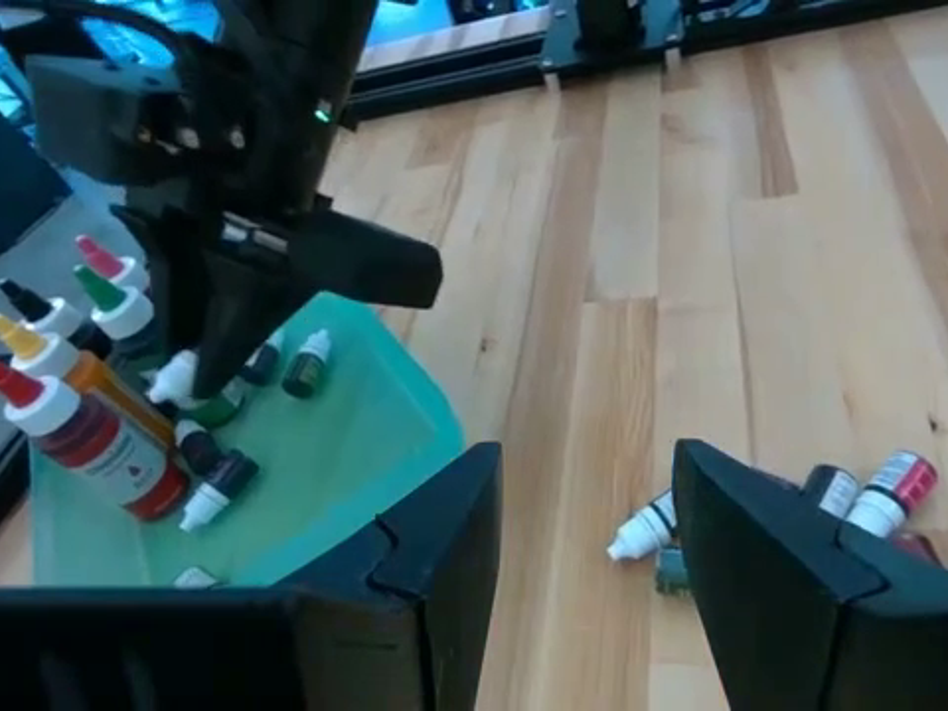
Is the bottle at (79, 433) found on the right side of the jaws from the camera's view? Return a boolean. false
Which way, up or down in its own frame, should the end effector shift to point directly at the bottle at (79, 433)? down
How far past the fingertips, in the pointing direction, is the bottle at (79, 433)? 0.182 m
